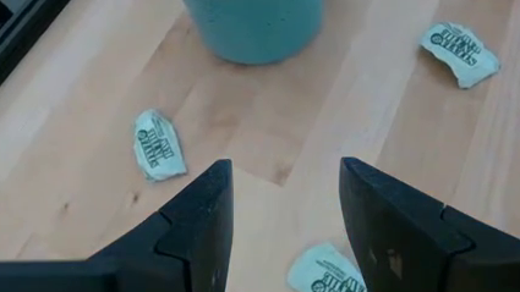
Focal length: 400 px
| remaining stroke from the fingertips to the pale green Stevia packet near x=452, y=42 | 17.0 cm |
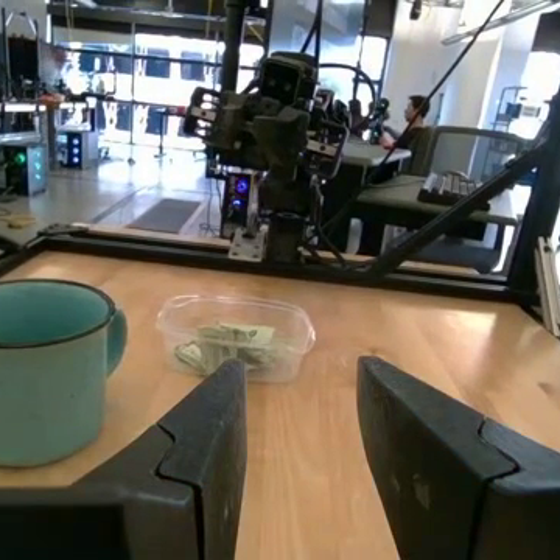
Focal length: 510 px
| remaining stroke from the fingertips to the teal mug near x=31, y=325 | 25.6 cm |
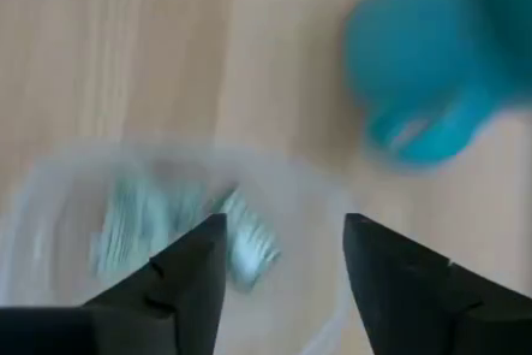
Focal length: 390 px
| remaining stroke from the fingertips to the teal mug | 7.1 cm |
